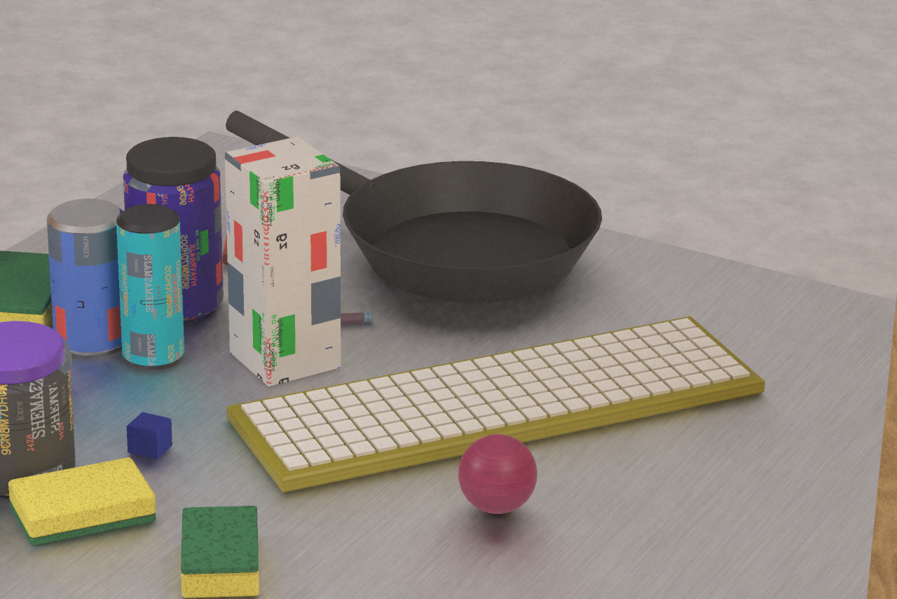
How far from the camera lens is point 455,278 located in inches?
93.37

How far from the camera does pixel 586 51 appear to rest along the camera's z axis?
4.72m

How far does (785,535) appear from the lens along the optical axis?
2.05 metres

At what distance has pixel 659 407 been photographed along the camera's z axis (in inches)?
87.16

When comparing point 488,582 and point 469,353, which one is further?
point 469,353

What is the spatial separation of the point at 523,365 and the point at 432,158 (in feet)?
6.71

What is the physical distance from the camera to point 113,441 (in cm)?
216.5

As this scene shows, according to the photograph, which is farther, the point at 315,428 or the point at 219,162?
the point at 219,162

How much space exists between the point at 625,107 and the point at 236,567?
8.626 feet

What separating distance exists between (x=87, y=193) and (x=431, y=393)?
202.2 centimetres

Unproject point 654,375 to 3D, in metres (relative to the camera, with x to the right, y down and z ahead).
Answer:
(0.174, 0.064, 2.244)

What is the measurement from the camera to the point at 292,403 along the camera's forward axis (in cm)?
219.1

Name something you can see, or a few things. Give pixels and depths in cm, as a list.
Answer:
- can [150, 285]: 223.9 cm
- keyboard [489, 402]: 219.9 cm

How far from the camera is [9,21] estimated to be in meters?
4.81

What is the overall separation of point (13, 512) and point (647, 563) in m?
0.49

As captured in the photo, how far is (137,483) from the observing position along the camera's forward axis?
81.05 inches

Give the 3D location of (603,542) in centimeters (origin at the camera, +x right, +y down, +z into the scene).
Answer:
(11.8, 18.5, 203.7)
